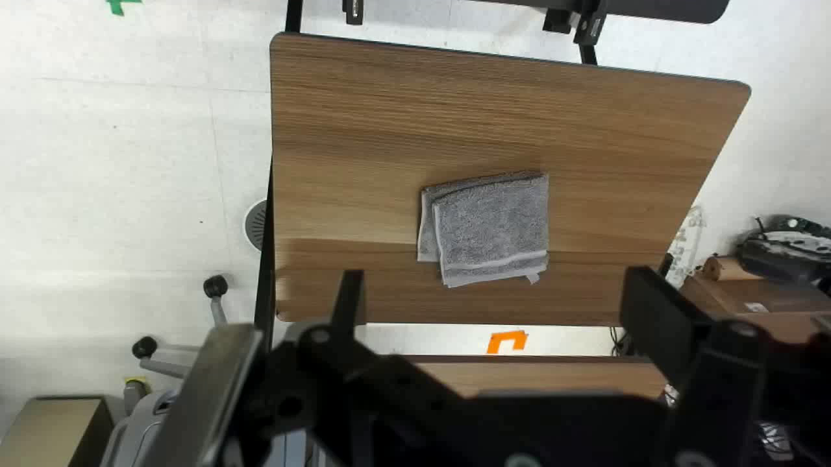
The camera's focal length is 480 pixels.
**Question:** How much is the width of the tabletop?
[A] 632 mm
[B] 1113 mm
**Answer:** [A]

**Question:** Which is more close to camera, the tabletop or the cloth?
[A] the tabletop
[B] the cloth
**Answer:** [A]

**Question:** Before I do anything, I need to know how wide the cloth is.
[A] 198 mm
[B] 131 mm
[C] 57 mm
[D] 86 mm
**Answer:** [A]

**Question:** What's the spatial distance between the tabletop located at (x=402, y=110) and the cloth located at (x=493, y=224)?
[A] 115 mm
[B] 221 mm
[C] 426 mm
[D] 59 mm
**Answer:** [B]

